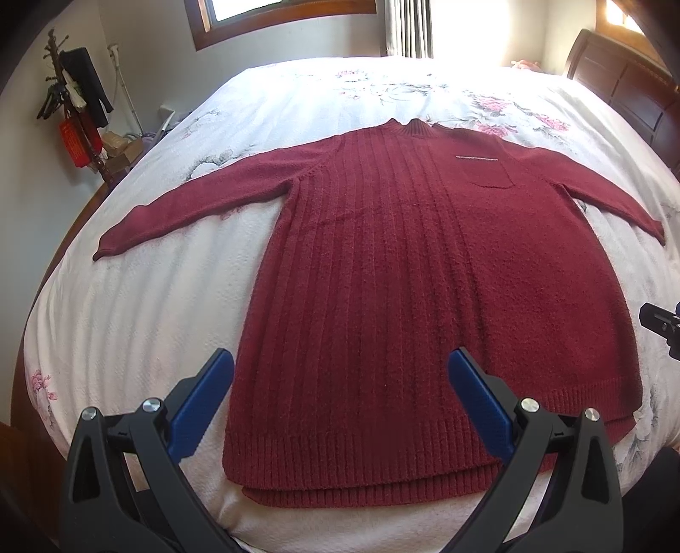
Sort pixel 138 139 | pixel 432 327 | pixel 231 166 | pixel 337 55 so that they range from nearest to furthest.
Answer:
pixel 432 327 < pixel 231 166 < pixel 337 55 < pixel 138 139

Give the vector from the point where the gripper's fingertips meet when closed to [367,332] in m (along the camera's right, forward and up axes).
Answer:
(0.023, 0.100, -0.012)

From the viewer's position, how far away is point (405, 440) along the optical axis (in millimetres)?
177

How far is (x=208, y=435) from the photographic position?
0.20 metres

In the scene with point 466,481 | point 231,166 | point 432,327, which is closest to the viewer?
point 466,481

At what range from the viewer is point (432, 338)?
0.726 feet

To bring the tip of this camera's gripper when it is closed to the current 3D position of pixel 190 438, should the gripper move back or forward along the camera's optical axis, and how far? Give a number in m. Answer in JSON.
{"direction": "back", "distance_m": 0.065}

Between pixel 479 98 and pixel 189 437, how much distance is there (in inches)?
37.92

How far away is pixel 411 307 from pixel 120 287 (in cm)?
41.9

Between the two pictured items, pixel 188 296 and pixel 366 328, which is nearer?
pixel 366 328

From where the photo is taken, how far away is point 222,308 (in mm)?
269

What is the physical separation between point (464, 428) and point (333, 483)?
11.5 cm

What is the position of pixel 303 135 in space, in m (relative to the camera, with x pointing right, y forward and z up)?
(-0.086, 0.514, 0.321)

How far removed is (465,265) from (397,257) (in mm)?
75

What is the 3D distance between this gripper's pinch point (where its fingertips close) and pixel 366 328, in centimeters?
10.4

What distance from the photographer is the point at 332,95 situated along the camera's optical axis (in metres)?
0.68

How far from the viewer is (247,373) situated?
217 mm

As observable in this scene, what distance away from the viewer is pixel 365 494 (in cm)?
15.6

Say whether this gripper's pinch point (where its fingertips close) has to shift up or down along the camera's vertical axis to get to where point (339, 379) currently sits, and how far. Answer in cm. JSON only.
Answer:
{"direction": "down", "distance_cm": 4.9}

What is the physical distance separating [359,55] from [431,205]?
1.61m

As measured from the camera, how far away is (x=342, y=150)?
0.43 m

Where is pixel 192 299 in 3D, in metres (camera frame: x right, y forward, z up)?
(-0.181, 0.278, -0.024)

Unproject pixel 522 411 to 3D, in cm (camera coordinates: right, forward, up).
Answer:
(5.8, 6.1, -4.2)

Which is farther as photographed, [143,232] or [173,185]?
[173,185]

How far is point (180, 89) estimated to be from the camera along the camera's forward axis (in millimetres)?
1447

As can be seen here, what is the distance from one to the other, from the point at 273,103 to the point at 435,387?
0.87 metres

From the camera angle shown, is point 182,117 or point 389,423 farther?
point 182,117
